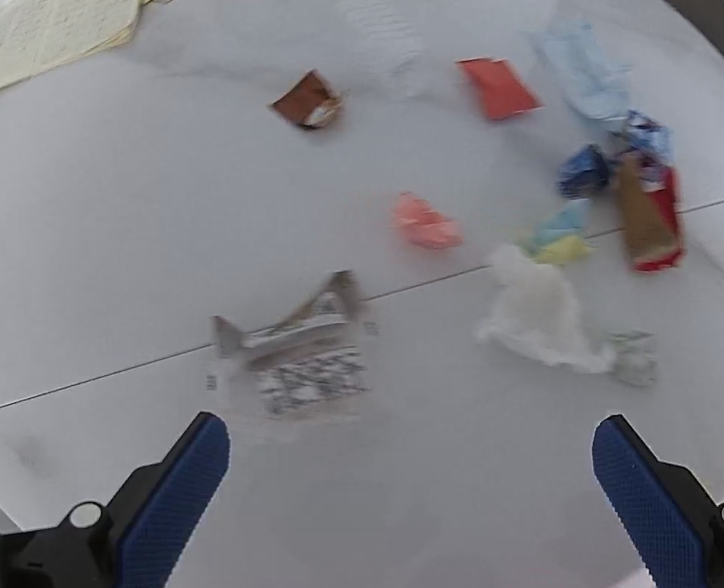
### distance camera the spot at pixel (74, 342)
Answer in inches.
Somewhere near 11.0 in.

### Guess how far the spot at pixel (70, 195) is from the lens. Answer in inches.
13.2 in from the camera.

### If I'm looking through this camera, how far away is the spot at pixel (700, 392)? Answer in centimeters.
It's about 27.4 cm away.

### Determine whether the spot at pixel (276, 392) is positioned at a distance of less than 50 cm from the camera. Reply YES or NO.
YES

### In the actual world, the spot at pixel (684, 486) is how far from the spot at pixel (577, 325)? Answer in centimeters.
Somewhere around 24.1 cm.

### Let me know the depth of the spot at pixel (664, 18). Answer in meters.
Somewhere near 0.567 m.

